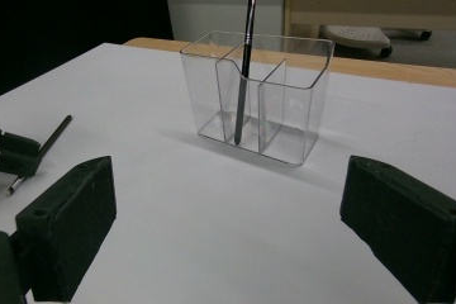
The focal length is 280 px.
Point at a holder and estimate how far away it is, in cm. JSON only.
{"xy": [290, 60], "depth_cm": 26.3}
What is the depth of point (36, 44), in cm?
120.0
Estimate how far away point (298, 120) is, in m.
0.232
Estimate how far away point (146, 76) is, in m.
0.474
